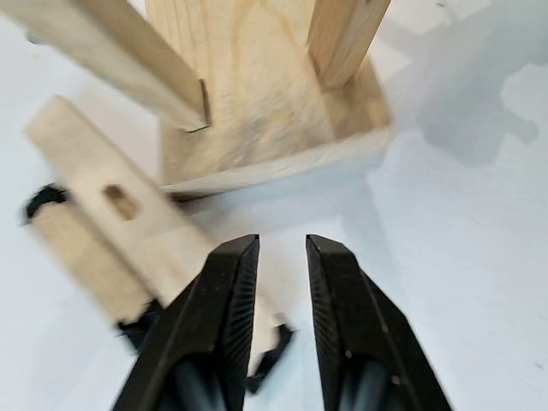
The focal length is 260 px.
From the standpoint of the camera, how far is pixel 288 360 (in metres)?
0.136

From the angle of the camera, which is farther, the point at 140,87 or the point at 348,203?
the point at 348,203

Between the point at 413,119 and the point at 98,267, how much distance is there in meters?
0.216

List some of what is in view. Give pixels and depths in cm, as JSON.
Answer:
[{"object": "loose slotted leg", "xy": [110, 214], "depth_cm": 15.1}]

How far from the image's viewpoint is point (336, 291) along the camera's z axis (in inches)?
2.52

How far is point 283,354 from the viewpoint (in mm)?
136

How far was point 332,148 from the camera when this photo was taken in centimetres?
14.3

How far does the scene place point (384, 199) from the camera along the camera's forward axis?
0.518 ft

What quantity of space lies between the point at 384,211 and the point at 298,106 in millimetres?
80

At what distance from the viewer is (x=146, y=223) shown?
14.8cm

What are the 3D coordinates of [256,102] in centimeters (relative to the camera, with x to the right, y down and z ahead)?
(-1.3, -7.1, 15.1)

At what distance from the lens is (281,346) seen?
0.442 ft

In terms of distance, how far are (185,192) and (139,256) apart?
44 mm

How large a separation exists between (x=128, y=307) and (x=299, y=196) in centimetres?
11.7

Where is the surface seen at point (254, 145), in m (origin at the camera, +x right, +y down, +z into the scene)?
(-0.014, -0.043, 0.144)

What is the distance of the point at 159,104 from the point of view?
0.123 metres

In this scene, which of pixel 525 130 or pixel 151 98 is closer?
pixel 151 98
